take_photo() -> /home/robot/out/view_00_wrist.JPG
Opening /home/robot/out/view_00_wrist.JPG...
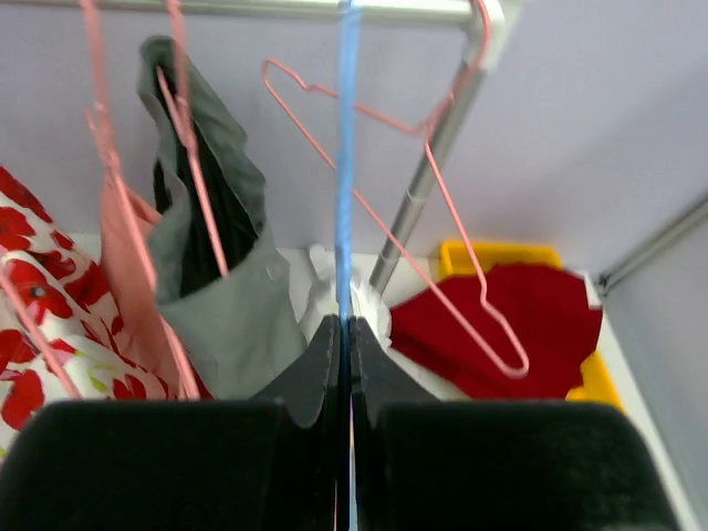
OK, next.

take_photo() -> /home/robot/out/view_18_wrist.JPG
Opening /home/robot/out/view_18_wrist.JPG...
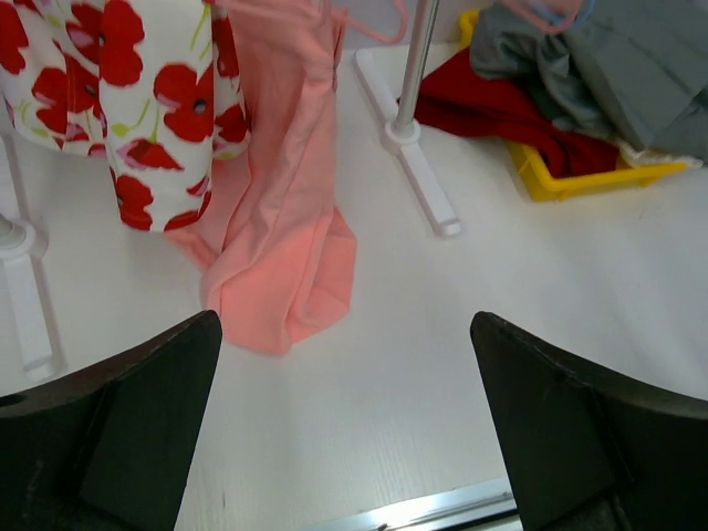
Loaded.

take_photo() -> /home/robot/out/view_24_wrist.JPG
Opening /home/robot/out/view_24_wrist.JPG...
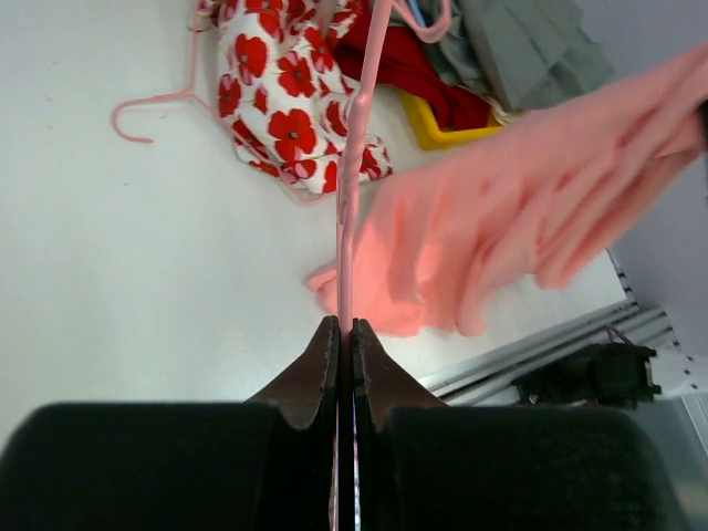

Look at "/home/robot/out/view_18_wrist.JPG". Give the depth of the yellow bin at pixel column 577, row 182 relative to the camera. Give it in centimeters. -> 59.0 centimeters
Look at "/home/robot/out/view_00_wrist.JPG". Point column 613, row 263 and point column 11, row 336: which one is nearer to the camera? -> Point column 11, row 336
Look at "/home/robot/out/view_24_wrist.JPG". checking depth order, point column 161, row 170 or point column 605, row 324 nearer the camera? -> Point column 161, row 170
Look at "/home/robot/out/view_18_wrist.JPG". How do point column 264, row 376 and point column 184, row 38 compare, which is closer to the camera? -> Point column 184, row 38
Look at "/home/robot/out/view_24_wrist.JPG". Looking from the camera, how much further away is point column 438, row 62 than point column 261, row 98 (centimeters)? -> 16.9 centimeters
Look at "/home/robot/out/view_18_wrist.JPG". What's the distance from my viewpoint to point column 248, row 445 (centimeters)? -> 46.4 centimeters
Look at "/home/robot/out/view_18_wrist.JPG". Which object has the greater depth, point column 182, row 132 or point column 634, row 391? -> Point column 182, row 132
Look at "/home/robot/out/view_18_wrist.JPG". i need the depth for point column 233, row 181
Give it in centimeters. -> 49.3 centimeters
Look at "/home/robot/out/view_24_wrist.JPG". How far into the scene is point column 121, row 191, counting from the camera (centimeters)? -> 51.8 centimeters
